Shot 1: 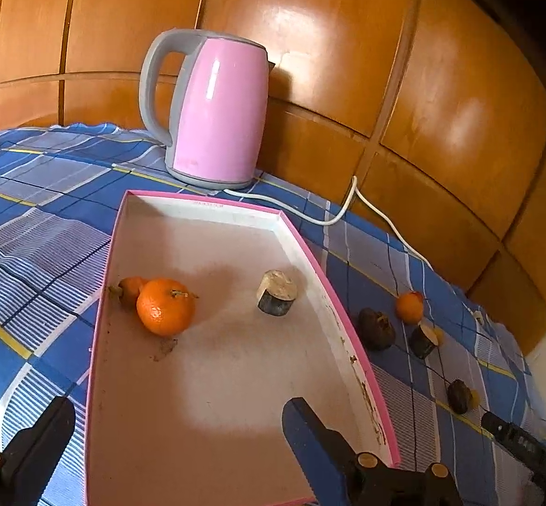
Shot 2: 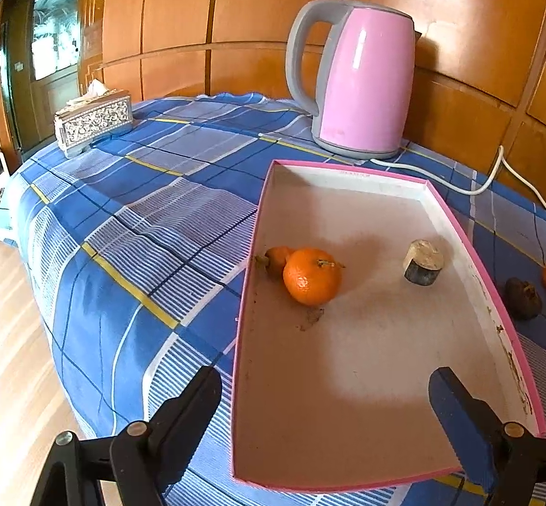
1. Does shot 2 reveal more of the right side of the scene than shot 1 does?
no
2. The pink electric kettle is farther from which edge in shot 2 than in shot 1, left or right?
left
